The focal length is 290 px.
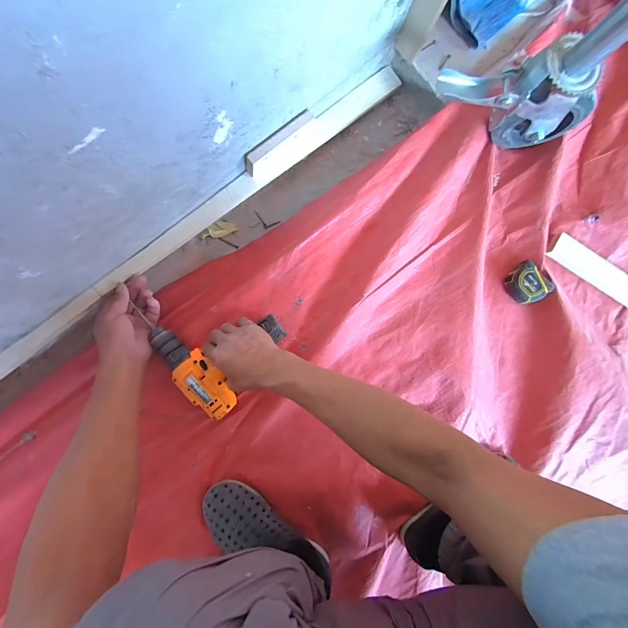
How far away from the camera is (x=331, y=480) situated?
1.802 ft

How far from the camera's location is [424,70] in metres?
0.572

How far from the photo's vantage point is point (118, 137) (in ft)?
1.000

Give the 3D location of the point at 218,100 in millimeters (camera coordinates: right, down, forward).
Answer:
(-120, -266, 364)

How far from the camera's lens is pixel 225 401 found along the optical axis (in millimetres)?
498

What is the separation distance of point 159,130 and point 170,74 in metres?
0.062

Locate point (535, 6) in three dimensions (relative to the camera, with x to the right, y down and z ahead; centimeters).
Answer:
(44.2, -61.2, 58.2)

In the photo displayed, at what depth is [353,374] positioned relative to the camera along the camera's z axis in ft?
1.848

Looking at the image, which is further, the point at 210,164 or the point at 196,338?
the point at 196,338

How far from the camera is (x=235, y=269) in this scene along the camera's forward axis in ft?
1.880

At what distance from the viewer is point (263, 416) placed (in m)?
0.549

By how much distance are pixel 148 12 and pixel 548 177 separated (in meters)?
0.671

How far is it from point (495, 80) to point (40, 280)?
74.7 cm

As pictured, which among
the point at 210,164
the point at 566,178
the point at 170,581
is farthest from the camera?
the point at 566,178

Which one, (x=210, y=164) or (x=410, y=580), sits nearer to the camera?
(x=210, y=164)

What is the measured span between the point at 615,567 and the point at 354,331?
16.13 inches

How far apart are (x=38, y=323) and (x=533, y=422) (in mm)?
923

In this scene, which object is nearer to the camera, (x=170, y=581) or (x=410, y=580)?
(x=170, y=581)

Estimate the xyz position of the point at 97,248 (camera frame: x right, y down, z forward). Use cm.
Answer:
(-32.4, -9.8, 43.8)

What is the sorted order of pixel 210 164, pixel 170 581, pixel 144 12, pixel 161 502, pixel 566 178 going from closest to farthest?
1. pixel 170 581
2. pixel 144 12
3. pixel 210 164
4. pixel 161 502
5. pixel 566 178

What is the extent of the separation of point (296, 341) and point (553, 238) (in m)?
0.560

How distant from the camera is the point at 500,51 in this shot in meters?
0.593

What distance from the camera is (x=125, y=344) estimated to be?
0.465 meters
